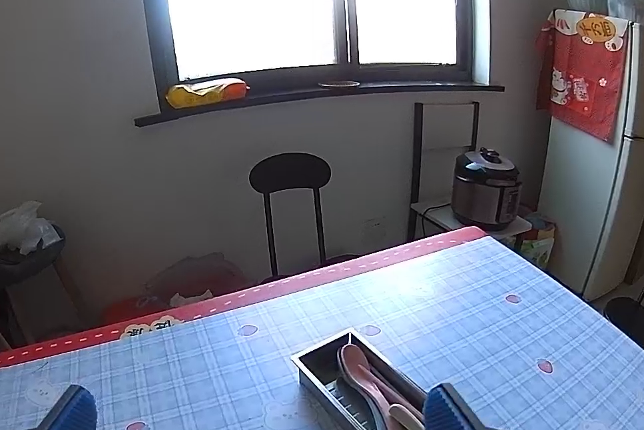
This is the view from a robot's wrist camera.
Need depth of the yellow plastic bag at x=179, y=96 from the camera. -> roughly 116 cm
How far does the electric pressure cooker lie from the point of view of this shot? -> roughly 130 cm
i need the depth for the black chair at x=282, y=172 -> roughly 122 cm
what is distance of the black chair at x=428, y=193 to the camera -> roughly 167 cm
